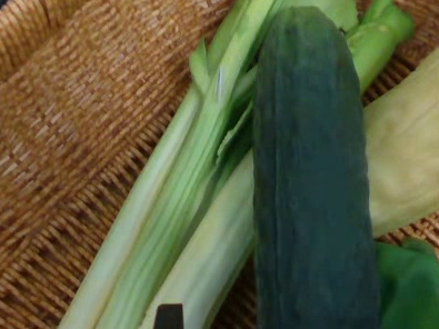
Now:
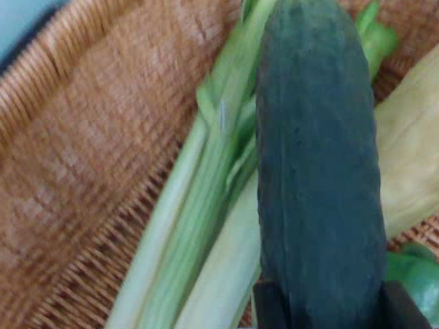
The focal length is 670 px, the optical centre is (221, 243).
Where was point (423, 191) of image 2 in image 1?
[434, 183]
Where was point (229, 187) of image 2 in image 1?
[220, 158]
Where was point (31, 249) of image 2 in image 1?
[1, 209]
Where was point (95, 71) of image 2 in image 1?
[88, 25]
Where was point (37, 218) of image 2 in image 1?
[10, 175]
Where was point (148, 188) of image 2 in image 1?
[134, 156]
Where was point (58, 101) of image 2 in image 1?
[45, 51]
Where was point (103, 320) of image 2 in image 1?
[73, 293]
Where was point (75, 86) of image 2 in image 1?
[65, 37]
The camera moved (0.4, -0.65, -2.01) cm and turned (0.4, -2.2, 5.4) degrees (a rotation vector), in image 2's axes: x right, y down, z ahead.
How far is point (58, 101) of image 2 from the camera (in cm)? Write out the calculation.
In image 1: (45, 51)
Lens distortion: small
Corrected for the turn = (45, 51) rotated by (-0.4, 2.2, -5.4) degrees = (56, 74)
Shift in y = 74 - 101 = -27 px
Pixels from centre = 74 - 243 = -169 px
Depth = (focal length * move down - pixels from centre * move ahead) / shift = (670 * (-0.65) - (-169) * (-2.01)) / (-27) = (-435.5 - 339.69) / (-27) = -775.19 / (-27) = 28.7 cm
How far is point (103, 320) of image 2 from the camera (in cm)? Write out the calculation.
In image 1: (73, 293)
Lens distortion: small
Corrected for the turn = (73, 293) rotated by (-0.4, 2.2, -5.4) degrees = (105, 310)
Shift in y = 310 - 320 = -10 px
Pixels from centre = 310 - 243 = 67 px
Depth = (focal length * move down - pixels from centre * move ahead) / shift = (670 * (-0.65) - 67 * (-2.01)) / (-10) = (-435.5 - (-134.67)) / (-10) = -300.83 / (-10) = 30.1 cm
